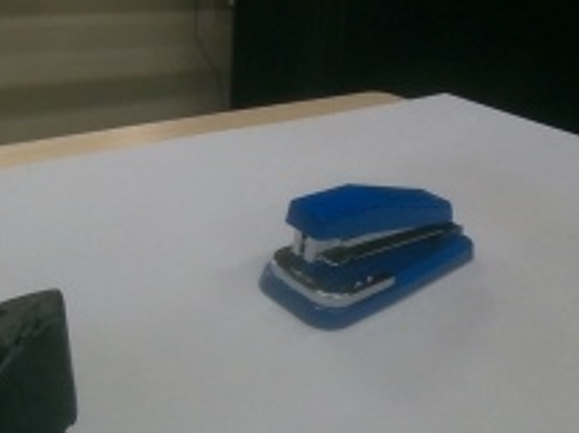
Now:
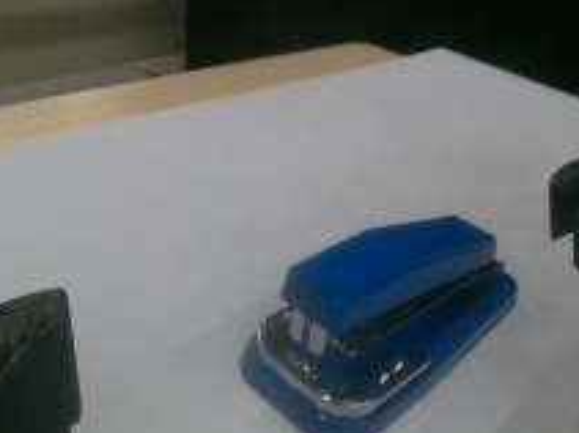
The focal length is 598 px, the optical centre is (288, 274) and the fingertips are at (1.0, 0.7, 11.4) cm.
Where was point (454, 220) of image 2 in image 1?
[421, 191]
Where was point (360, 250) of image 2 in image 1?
[342, 194]
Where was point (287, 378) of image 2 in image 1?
[290, 283]
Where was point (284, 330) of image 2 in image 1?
[289, 255]
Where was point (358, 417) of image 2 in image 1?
[339, 307]
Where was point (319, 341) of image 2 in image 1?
[311, 252]
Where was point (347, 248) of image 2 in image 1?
[333, 192]
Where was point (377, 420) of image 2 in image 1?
[355, 311]
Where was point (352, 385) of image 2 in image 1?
[336, 287]
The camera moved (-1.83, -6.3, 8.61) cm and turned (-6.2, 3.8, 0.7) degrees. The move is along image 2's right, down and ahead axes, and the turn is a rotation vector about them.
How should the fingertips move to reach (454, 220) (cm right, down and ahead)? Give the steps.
In image 1: (421, 191)
Lens distortion: small
Corrected for the turn = (421, 191) rotated by (6.2, -3.8, -0.7) degrees = (381, 124)
Disparity in y = 124 - 220 = -96 px
Pixels from centre = 124 - 274 = -150 px
Depth = (focal length * move down - pixels from centre * move ahead) / disparity = (598 * (-6.3) - (-150) * 8.61) / (-96) = (-3767.4 - (-1291.5)) / (-96) = -2475.9 / (-96) = 25.8 cm
Right of the camera = (x - centre x) * depth / focal length = (454 - 288) * 25.8 / 598 = 7.2 cm
Down from the camera = (y - centre y) * depth / focal length = (220 - 274) * 25.8 / 598 = -2.3 cm
Offset = (right, down, depth) - fingertips = (7.2, -2.3, 25.8) - (1.0, 0.7, 11.4) = (6.2, -3.0, 14.4) cm
Between the fingers? no
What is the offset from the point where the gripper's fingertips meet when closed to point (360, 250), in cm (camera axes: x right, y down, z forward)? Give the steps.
In image 1: (342, 194)
Lens distortion: small
Corrected for the turn = (342, 194) rotated by (6.2, -3.8, -0.7) degrees = (301, 127)
Disparity in y = 127 - 250 = -123 px
Pixels from centre = 127 - 274 = -147 px
Depth = (focal length * move down - pixels from centre * move ahead) / disparity = (598 * (-6.3) - (-147) * 8.61) / (-123) = (-3767.4 - (-1265.67)) / (-123) = -2501.73 / (-123) = 20.3 cm
Right of the camera = (x - centre x) * depth / focal length = (360 - 288) * 20.3 / 598 = 2.4 cm
Down from the camera = (y - centre y) * depth / focal length = (250 - 274) * 20.3 / 598 = -0.8 cm
Offset = (right, down, depth) - fingertips = (2.4, -0.8, 20.3) - (1.0, 0.7, 11.4) = (1.4, -1.5, 8.9) cm
Between the fingers? no
